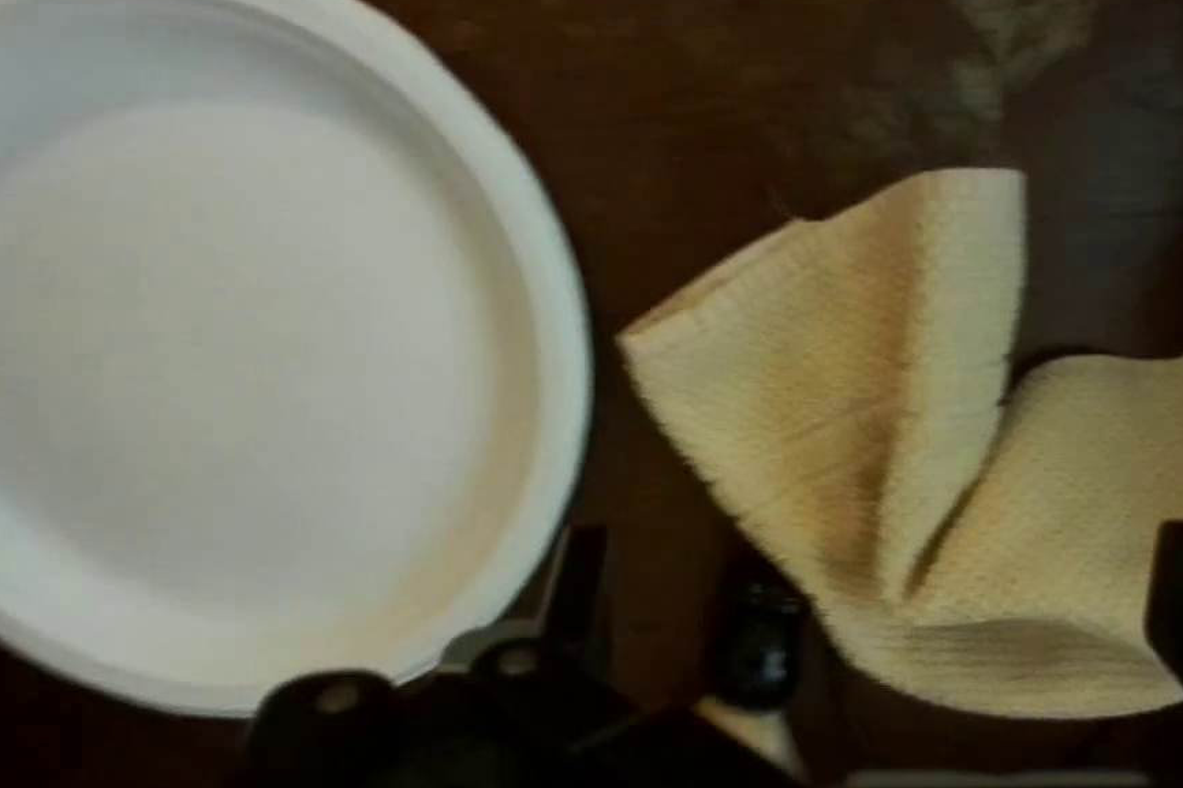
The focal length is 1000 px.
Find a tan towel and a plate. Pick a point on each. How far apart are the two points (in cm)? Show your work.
Tan towel: pixel (958, 510), depth: about 33.9 cm
Plate: pixel (205, 332), depth: about 35.0 cm
Gap across the image: about 26.7 cm
Depth gap = 35.0 - 33.9 = 1.1 cm
Total distance = sqrt(gap across the image^2 + depth gap^2) = sqrt(26.7^2 + 1.1^2) = 26.7 cm
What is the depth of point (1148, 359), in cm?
36.0
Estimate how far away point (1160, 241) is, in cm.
34.7
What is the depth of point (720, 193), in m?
0.342
